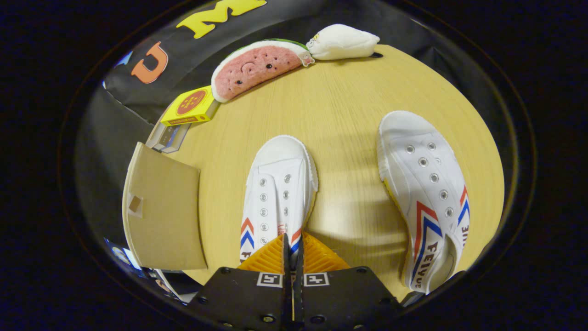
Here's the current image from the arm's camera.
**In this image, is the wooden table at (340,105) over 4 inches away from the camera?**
Yes.

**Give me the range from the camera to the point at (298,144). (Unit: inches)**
6.8 inches.

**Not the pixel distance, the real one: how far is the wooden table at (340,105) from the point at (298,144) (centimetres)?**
11.4 centimetres.

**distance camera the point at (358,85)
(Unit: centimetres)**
22.1 centimetres.

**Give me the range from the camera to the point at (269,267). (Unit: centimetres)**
7.9 centimetres.

